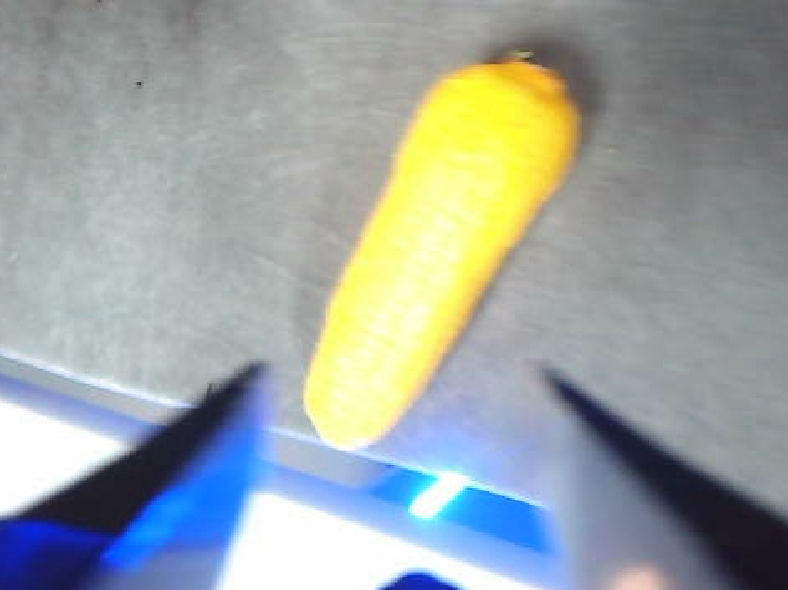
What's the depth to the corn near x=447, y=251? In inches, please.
The z-distance from the camera to the corn near x=447, y=251 is 8.6 in.
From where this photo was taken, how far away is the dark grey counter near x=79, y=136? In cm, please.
The distance from the camera to the dark grey counter near x=79, y=136 is 30.5 cm.
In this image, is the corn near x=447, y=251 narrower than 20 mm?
No
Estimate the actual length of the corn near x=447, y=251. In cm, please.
Based on the photo, the length of the corn near x=447, y=251 is estimated at 13.4 cm.
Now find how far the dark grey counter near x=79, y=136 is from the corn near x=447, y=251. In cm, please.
The segment joining the corn near x=447, y=251 and the dark grey counter near x=79, y=136 has a length of 17.3 cm.
